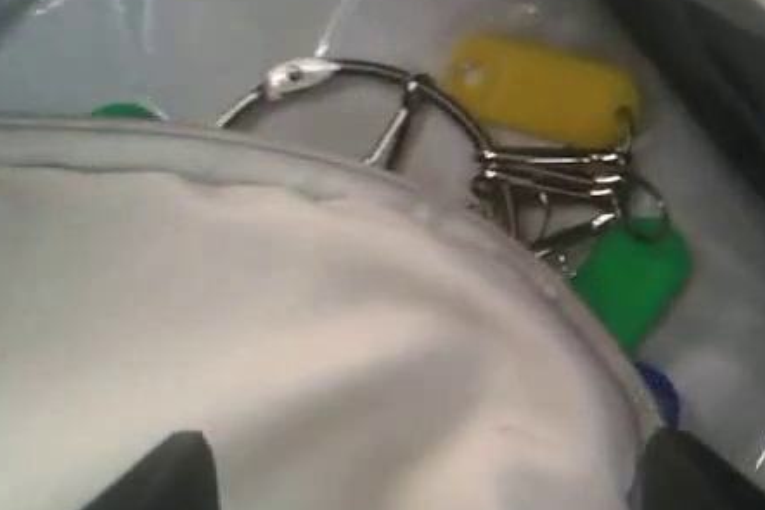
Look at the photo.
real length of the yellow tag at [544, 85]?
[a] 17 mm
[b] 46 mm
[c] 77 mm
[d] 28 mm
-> b
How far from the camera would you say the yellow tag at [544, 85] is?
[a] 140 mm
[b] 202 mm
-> b
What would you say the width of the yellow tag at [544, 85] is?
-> 22 mm.
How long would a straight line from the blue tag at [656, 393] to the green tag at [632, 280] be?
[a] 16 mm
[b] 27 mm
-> b
